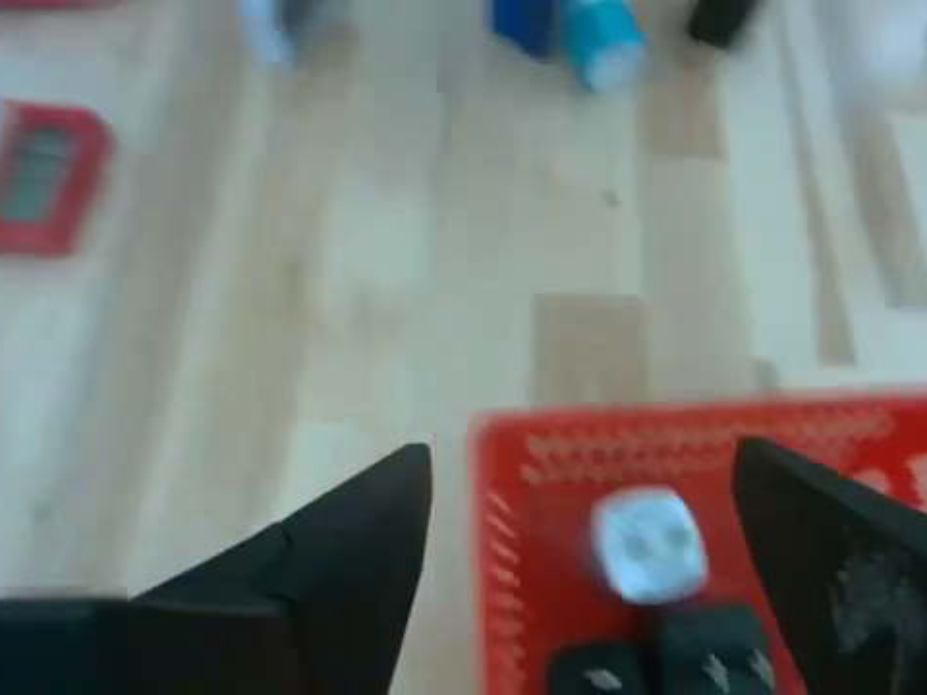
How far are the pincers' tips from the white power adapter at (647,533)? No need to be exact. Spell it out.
nine centimetres
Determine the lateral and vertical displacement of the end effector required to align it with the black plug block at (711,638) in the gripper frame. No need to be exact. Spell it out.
right by four centimetres, then down by eight centimetres
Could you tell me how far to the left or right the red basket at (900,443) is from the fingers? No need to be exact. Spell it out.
right by eleven centimetres
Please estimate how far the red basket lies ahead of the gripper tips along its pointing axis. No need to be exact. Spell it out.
nine centimetres
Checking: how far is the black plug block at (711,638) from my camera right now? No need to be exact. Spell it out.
seventeen centimetres
